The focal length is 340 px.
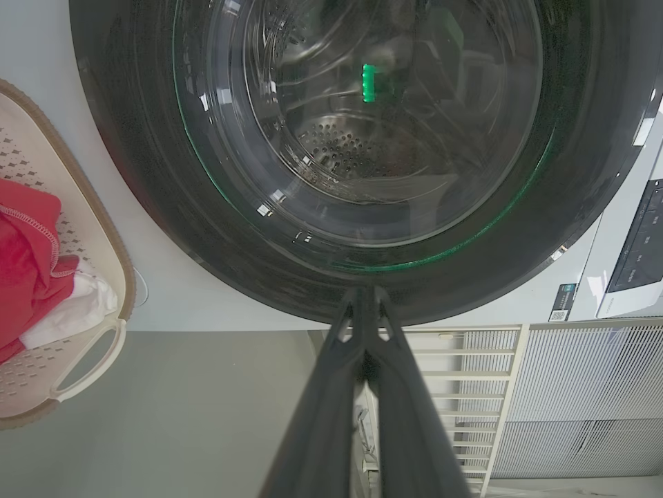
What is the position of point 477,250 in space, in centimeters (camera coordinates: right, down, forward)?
(15.4, 0.2, 34.3)

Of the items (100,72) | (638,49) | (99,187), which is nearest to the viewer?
(638,49)

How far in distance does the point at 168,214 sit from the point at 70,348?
0.198m

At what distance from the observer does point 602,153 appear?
264mm

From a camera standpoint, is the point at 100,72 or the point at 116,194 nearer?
the point at 100,72

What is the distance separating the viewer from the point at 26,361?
38.1 centimetres

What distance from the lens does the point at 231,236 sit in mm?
372

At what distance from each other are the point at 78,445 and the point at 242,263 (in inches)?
16.45

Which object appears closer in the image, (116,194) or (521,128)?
(521,128)

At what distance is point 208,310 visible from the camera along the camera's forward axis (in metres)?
0.495

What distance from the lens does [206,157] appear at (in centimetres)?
33.9

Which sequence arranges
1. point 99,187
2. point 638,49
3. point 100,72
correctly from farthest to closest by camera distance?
point 99,187
point 100,72
point 638,49

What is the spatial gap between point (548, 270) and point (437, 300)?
0.143 meters

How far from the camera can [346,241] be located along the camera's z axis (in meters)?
0.392

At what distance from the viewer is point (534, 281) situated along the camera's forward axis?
1.285ft

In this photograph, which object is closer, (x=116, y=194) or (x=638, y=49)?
(x=638, y=49)

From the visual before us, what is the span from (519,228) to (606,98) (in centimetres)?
13.2

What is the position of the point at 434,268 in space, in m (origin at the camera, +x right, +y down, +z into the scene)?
(0.114, 0.022, 0.365)

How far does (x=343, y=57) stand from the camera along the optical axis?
330 mm

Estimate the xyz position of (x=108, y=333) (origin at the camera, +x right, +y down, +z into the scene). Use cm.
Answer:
(-27.5, 10.5, 44.1)

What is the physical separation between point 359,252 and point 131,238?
0.285m

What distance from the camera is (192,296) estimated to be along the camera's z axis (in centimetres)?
48.3

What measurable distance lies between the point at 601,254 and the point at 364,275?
0.915 ft
